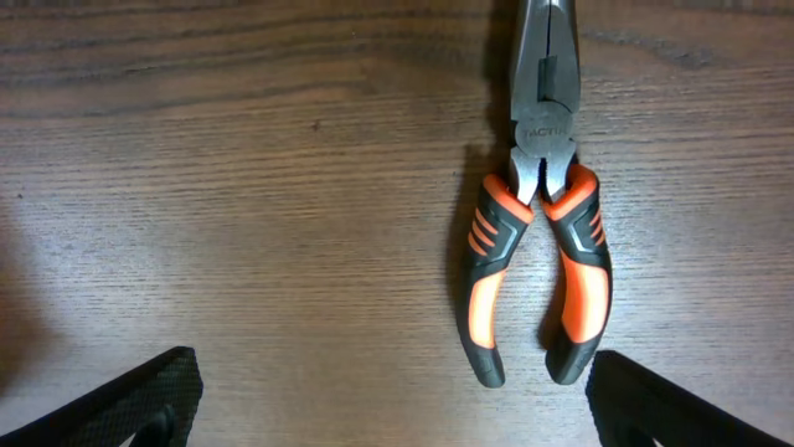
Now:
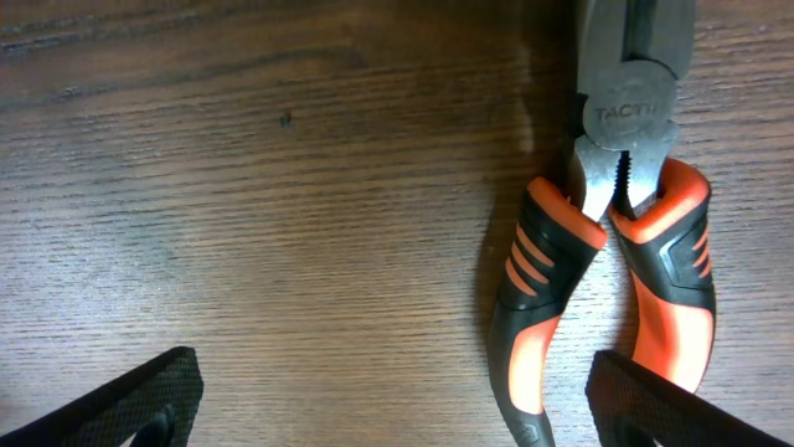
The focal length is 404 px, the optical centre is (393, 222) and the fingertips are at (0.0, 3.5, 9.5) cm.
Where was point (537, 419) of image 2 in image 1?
[490, 352]
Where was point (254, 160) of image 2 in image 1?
[293, 155]
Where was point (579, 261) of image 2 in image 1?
[516, 231]
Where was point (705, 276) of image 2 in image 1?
[600, 244]
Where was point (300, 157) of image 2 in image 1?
[326, 153]
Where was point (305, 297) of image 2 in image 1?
[321, 258]
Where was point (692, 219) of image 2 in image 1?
[588, 204]
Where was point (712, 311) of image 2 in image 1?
[608, 270]
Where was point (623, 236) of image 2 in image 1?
[547, 217]
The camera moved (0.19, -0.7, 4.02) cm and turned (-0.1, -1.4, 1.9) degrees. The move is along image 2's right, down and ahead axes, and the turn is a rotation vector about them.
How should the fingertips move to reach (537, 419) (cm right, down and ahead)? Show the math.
In image 1: (490, 352)
Lens distortion: small
Corrected for the turn = (490, 352) rotated by (0.1, 1.4, -1.9) degrees = (505, 349)
Parallax in y = 349 - 419 = -70 px
Pixels from centre = 349 - 222 = 127 px
Depth = (focal length · move down - pixels from centre · move ahead) / parallax = (404 · (-0.7) - 127 · 4.02) / (-70) = (-282.8 - 510.54) / (-70) = -793.34 / (-70) = 11.3 cm
Right of the camera = (x - centre x) · depth / focal length = (537 - 393) · 11.3 / 404 = 4.0 cm
Down from the camera = (y - centre y) · depth / focal length = (419 - 222) · 11.3 / 404 = 5.5 cm
From the fingertips = (right, down, depth) - fingertips = (4.0, 5.5, 11.3) - (0.0, 3.5, 9.5) = (4.0, 2.0, 1.8) cm
Between the fingers? no
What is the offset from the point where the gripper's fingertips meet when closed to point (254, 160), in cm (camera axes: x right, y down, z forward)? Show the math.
In image 1: (293, 155)
Lens distortion: small
Corrected for the turn = (293, 155) rotated by (0.1, 1.4, -1.9) degrees = (301, 158)
Parallax in x = 301 - 254 = 47 px
Pixels from centre = 301 - 393 = -92 px
Depth = (focal length · move right - pixels from centre · move ahead) / parallax = (404 · 0.19 - (-92) · 4.02) / 47 = (76.76 - (-369.84)) / 47 = 446.6 / 47 = 9.5 cm
Right of the camera = (x - centre x) · depth / focal length = (254 - 393) · 9.5 / 404 = -3.3 cm
Down from the camera = (y - centre y) · depth / focal length = (160 - 222) · 9.5 / 404 = -1.5 cm
From the fingertips = (right, down, depth) - fingertips = (-3.3, -1.5, 9.5) - (0.0, 3.5, 9.5) = (-3.3, -5.0, 0.0) cm
Between the fingers? no
